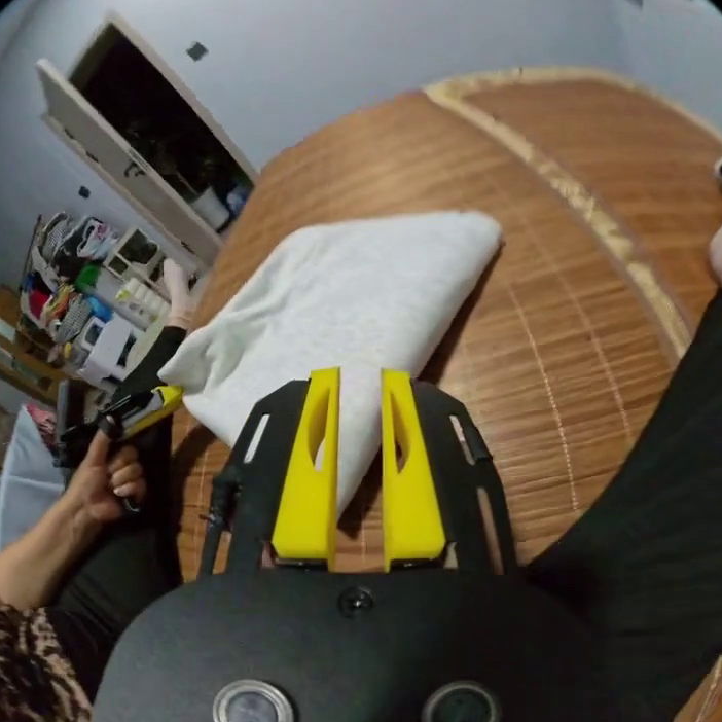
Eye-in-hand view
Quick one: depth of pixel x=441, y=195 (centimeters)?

55.9cm or so.

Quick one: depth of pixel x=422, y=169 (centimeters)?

65.8cm or so.

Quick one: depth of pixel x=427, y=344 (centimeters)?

35.5cm or so.

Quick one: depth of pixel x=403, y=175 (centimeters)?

67.9cm or so.

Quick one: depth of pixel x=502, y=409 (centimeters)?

31.4cm or so.

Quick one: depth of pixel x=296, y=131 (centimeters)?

182.1cm or so.

